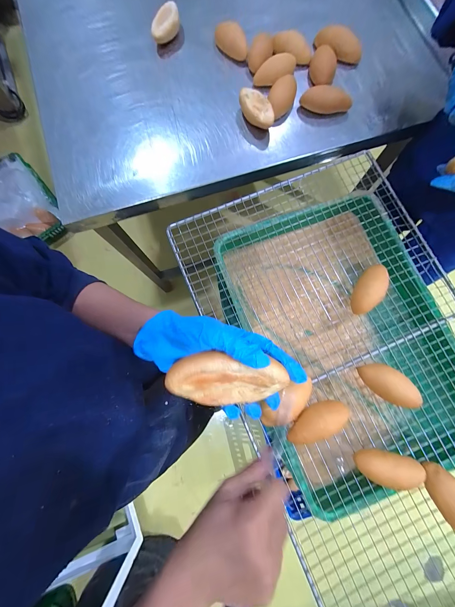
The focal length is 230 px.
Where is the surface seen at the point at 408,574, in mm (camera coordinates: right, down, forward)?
(312, 468, 395)

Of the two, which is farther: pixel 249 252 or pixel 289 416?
pixel 249 252

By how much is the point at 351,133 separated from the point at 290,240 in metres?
0.30

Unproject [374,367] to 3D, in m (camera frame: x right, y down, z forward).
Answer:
(0.286, 0.124, 0.447)

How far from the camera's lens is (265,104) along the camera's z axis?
53.0 centimetres

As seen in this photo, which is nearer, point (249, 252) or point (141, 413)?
point (141, 413)

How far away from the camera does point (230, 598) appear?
186mm

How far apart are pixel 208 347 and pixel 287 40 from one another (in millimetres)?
784

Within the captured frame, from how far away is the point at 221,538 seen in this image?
18.4cm

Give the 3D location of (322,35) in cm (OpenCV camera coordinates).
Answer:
(23.0, -64.9, 56.2)

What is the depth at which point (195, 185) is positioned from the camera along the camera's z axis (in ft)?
1.76

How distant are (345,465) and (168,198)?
0.70 meters

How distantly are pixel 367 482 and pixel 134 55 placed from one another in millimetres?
1148

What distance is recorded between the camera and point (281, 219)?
1.800ft

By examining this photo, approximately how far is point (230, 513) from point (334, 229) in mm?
545

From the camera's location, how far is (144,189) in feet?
1.78

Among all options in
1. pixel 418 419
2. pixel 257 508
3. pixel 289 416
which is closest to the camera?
pixel 257 508

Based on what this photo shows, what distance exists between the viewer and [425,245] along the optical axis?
51.8cm

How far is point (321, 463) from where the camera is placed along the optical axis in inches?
19.51

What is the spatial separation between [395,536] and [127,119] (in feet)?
3.39

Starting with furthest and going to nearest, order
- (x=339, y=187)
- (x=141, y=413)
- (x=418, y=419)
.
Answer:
(x=339, y=187) > (x=418, y=419) > (x=141, y=413)

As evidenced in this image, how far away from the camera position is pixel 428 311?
491 millimetres

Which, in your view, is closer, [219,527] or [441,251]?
[219,527]
